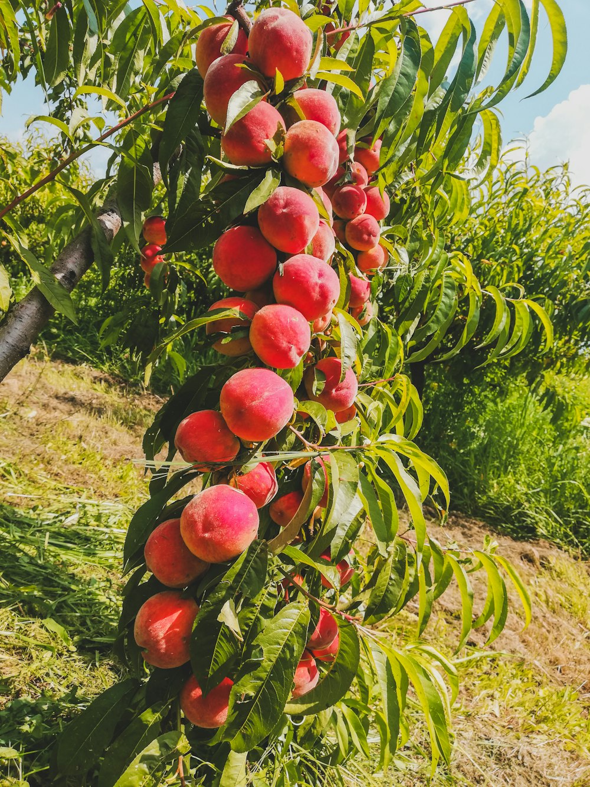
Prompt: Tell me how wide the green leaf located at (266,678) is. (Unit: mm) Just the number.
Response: 46

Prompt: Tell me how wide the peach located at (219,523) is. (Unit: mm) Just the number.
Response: 66

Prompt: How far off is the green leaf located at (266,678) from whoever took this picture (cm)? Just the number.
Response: 57.5

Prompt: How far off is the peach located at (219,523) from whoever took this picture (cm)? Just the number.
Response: 55.7

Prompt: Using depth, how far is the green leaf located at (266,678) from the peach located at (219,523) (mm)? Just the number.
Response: 142

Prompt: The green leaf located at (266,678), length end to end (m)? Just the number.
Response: 0.139

